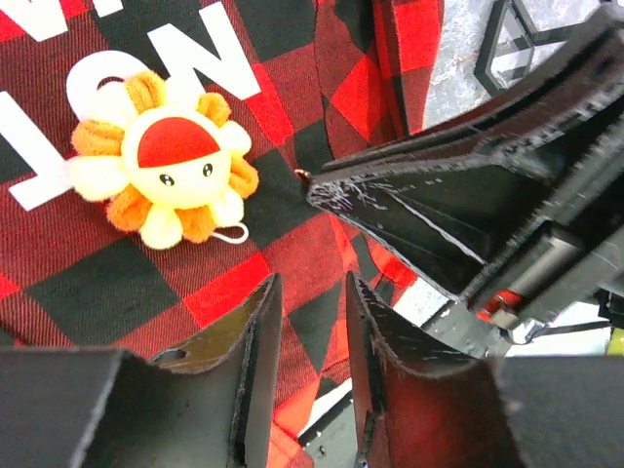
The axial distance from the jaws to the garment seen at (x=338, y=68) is 12.4 cm.
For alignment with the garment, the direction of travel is right.
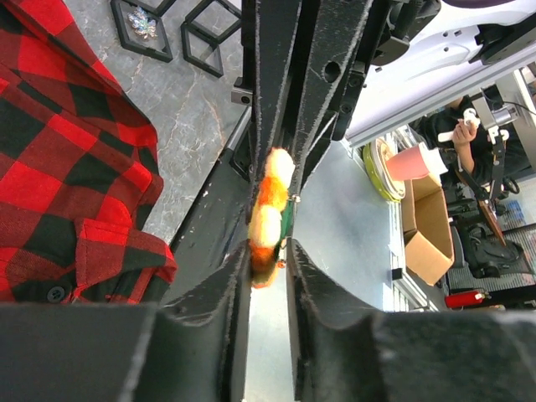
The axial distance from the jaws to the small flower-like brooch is 36.2 cm.
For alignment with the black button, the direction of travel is left.
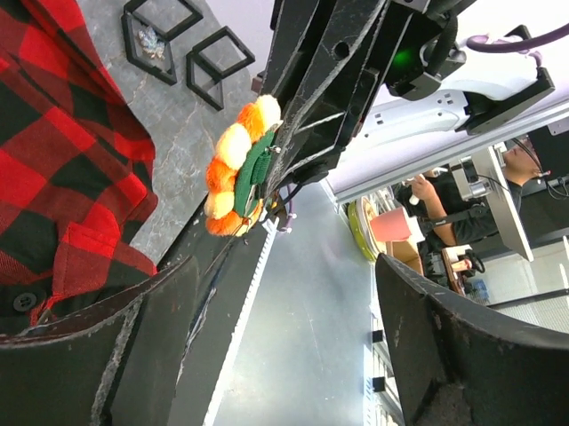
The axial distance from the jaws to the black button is 1.4 cm.
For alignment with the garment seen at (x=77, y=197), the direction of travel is left.
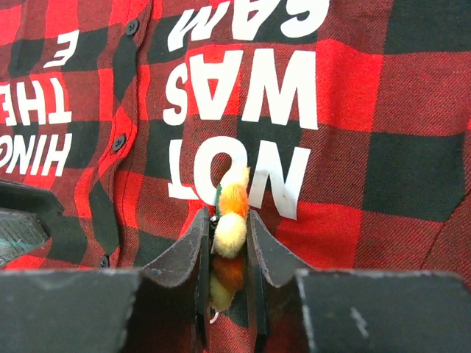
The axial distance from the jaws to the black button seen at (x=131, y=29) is 13.0 cm.
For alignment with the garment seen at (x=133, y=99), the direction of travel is left.
